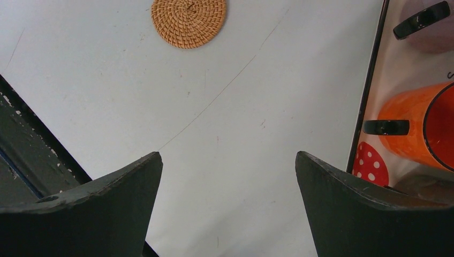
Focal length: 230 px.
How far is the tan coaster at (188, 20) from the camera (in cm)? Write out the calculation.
Physical size ≈ 9.3 cm
Edge pixels: (153, 24), (222, 24)
Size in pixels = 222 - 153 = 69 px
Depth = focal length × physical size / size in pixels = 230 × 9.3 / 69 = 31.0 cm
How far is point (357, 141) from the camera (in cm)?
28.0
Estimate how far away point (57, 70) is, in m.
0.324
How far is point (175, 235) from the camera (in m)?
0.318
